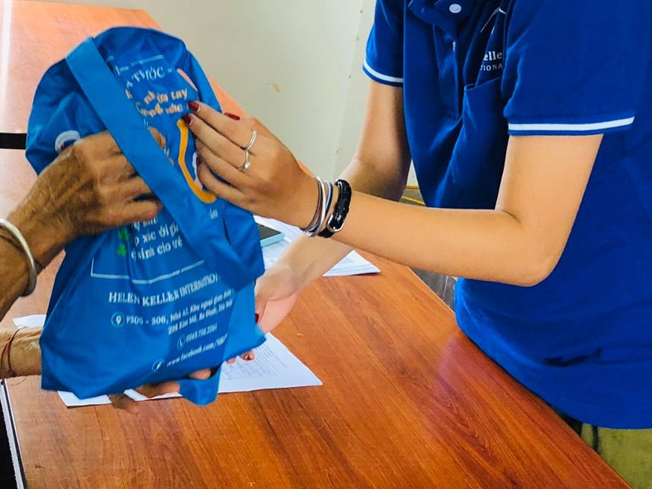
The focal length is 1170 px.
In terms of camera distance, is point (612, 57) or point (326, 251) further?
point (326, 251)

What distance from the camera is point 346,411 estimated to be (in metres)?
1.40

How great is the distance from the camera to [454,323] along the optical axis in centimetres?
169

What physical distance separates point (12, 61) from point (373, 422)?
1.77 metres

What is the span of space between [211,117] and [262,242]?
2.27 ft

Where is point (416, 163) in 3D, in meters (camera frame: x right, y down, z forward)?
(0.12, -0.11, 1.56)

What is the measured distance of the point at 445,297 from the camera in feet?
12.4

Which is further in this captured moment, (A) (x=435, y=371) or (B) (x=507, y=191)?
(A) (x=435, y=371)

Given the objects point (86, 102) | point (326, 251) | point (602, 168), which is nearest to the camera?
point (86, 102)

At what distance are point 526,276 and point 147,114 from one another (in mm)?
448

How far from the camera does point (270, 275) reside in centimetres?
151

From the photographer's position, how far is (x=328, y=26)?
4.23 metres

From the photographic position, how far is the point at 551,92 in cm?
121

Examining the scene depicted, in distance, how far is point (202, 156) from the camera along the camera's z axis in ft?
3.65

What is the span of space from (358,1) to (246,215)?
9.99 feet

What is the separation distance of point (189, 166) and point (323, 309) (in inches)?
24.3

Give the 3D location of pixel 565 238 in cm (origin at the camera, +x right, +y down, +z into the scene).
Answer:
(25, -1, 127)

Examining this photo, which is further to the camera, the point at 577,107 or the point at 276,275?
the point at 276,275

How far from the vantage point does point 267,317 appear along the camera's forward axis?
1.51 meters

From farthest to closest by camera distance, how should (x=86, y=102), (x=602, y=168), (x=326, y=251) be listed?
(x=326, y=251) > (x=602, y=168) > (x=86, y=102)

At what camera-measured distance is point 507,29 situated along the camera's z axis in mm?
1287

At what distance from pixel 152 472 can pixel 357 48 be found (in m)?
3.10

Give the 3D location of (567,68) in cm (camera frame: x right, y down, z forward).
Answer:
(24, -18, 120)
